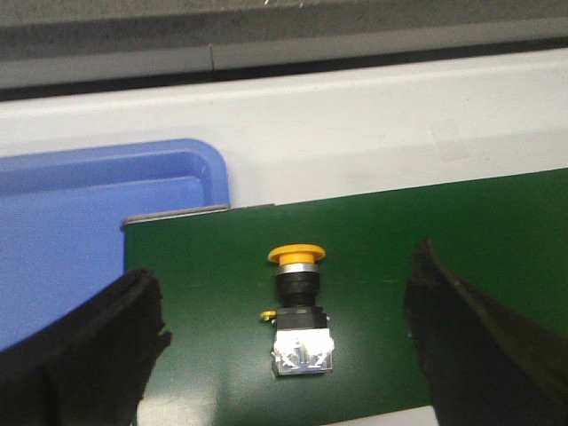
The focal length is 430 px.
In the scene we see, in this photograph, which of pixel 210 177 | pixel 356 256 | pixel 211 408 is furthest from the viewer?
pixel 210 177

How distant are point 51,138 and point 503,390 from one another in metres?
0.427

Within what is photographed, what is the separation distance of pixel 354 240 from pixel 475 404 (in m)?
0.239

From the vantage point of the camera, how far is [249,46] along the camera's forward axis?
1.357 ft

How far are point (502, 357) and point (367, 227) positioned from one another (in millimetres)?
254

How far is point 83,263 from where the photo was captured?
0.361 m

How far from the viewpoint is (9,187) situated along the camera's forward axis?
371mm

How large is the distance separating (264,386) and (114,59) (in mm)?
310

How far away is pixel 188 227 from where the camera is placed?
314 millimetres

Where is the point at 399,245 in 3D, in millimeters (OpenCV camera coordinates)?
(85, 38, 321)

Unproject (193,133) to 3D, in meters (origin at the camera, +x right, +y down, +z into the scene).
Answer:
(-0.088, -0.058, 0.422)

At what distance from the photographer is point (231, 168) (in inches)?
16.03

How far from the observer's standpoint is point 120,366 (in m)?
0.089

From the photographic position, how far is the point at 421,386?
0.920 ft

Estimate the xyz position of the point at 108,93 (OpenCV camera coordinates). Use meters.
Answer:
(-0.175, -0.099, 0.437)

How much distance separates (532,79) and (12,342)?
0.552 m

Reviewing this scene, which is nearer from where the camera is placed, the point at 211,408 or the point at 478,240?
the point at 211,408

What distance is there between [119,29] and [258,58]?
131 millimetres

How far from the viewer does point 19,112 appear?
41.7 centimetres

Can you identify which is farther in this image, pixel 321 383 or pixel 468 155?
pixel 468 155

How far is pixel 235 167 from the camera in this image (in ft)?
1.339

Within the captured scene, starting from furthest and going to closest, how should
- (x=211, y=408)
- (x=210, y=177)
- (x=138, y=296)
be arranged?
(x=210, y=177)
(x=211, y=408)
(x=138, y=296)

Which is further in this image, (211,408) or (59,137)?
(59,137)
